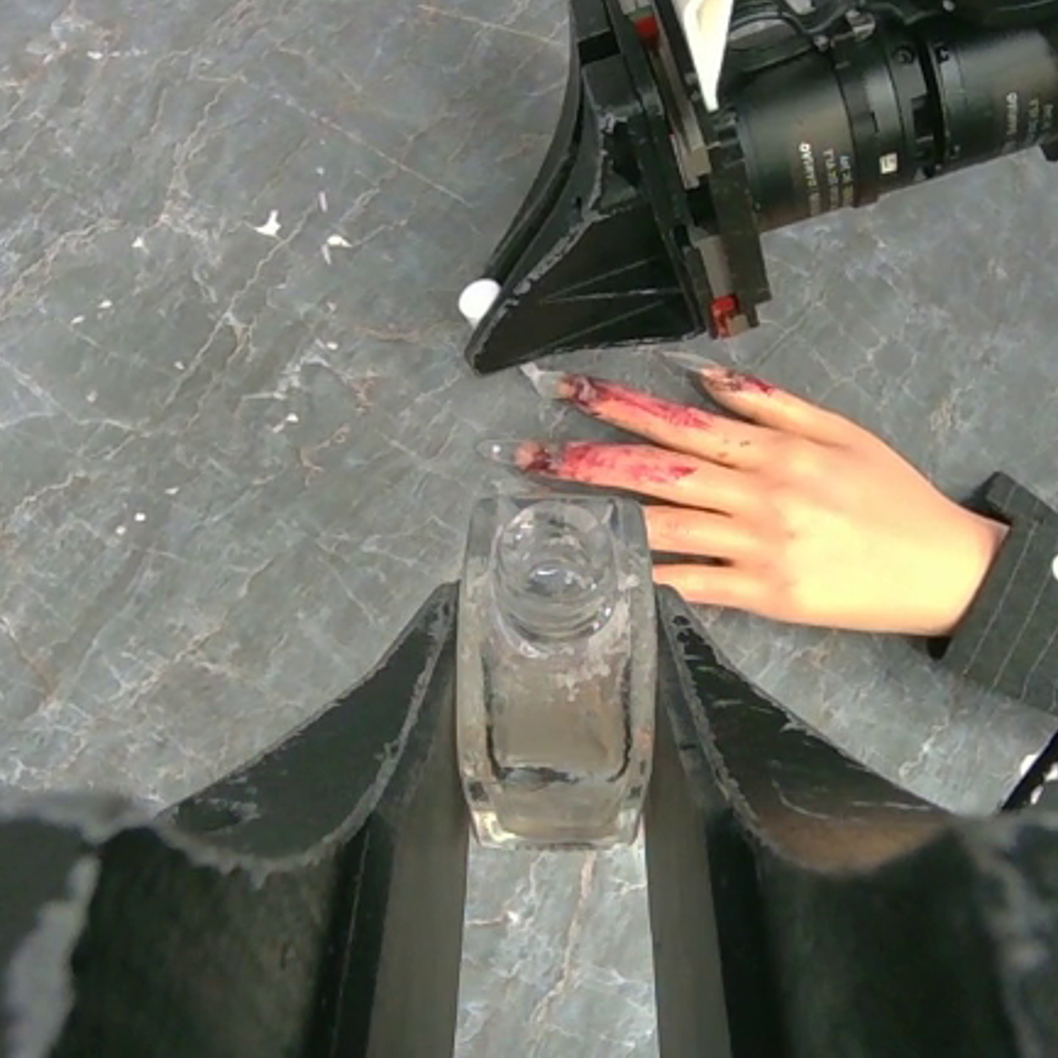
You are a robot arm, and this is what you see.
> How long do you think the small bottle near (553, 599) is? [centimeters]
4.1 cm.
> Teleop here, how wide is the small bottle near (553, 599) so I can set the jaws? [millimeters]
21 mm.
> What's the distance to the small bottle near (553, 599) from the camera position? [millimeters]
117 mm.
